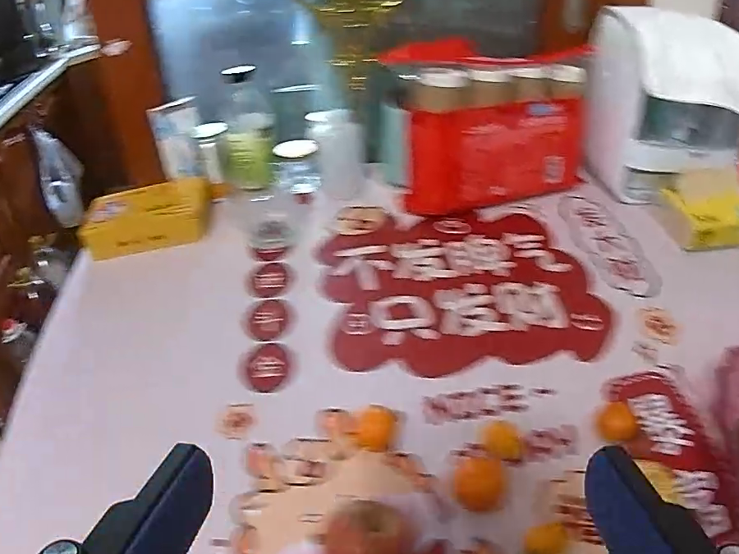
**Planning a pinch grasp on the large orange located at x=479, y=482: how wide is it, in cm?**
4.3

